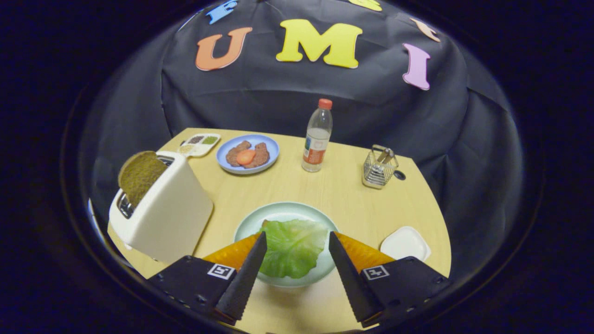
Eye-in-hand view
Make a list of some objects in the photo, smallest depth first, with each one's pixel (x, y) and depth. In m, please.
green lettuce leaf: [294, 247]; 0.233 m
small white dish: [406, 241]; 0.254 m
light green plate: [252, 223]; 0.275 m
clear plastic bottle: [319, 126]; 0.344 m
metal wire basket: [380, 163]; 0.356 m
tomato slice: [245, 157]; 0.422 m
brown meat patty: [231, 157]; 0.433 m
small white dish: [199, 149]; 0.448 m
brown meat patty: [261, 157]; 0.454 m
blue plate: [273, 148]; 0.497 m

